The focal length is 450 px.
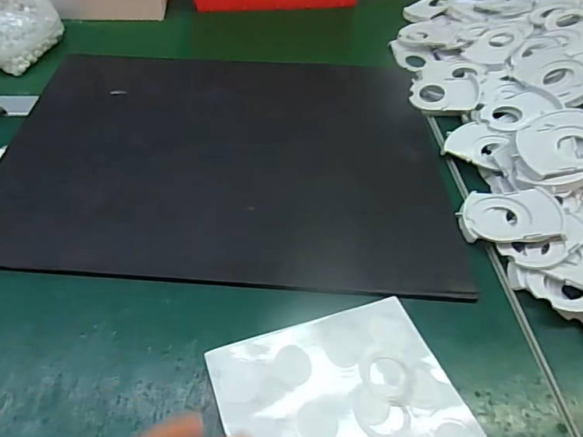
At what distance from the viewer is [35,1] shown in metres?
0.59

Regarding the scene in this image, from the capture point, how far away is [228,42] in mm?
782

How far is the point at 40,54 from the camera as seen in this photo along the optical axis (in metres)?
0.59

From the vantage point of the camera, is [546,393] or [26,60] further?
[26,60]

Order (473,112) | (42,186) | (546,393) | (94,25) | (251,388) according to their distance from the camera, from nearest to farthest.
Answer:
(251,388) → (546,393) → (42,186) → (473,112) → (94,25)

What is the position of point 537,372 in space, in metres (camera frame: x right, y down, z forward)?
(0.187, 0.118, 0.380)

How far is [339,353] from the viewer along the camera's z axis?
14.40 inches

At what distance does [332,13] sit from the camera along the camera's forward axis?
2.506 ft

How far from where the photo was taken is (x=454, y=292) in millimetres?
411

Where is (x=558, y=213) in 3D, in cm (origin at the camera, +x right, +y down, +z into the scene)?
(23.8, -0.6, 44.0)

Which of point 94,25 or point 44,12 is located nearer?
point 44,12

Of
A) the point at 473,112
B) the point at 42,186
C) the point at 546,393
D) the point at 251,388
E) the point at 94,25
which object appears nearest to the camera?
the point at 251,388

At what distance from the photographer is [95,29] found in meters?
0.68

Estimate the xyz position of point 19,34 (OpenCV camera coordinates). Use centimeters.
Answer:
(-38.4, -26.0, 57.2)

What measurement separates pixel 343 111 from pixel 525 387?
0.34 m

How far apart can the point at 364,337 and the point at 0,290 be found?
318 millimetres

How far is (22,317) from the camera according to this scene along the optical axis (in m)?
0.36

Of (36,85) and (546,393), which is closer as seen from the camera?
(546,393)

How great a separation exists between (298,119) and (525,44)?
312 mm

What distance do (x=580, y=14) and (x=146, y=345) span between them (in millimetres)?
666

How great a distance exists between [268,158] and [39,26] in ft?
1.32

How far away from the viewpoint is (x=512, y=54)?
23.65 inches

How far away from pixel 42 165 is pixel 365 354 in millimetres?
370
